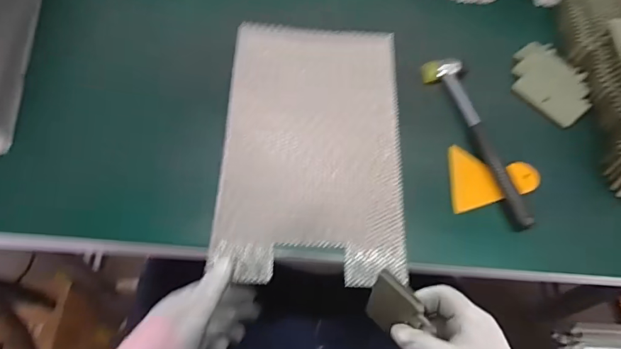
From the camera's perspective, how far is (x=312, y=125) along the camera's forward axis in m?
0.542

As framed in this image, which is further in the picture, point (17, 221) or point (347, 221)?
point (17, 221)

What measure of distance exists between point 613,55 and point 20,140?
889mm

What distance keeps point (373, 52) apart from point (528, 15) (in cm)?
28.1

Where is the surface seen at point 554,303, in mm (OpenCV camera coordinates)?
(574, 305, 1054)

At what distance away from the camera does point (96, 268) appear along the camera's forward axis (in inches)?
40.73

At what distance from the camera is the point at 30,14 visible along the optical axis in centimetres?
58.4

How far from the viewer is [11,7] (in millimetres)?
517

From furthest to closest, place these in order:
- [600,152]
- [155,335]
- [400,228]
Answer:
[600,152] → [400,228] → [155,335]

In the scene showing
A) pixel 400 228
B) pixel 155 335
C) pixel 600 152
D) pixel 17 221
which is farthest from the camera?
pixel 17 221

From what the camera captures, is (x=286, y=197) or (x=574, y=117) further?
(x=574, y=117)

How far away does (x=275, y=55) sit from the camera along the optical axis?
57.5 cm

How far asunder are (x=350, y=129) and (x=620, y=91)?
331 mm

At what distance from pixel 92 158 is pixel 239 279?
53.8 cm

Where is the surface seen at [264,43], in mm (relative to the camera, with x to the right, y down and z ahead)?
(-59, -170, 580)

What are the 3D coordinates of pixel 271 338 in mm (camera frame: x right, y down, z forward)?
(-38, 163, 444)

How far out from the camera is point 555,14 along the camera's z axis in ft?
2.188

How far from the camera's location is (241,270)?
44.9 centimetres

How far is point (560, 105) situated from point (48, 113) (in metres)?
0.804

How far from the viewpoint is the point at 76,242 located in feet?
2.940

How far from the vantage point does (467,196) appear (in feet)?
1.653

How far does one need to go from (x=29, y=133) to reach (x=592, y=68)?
2.824 ft

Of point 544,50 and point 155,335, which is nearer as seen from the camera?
point 155,335
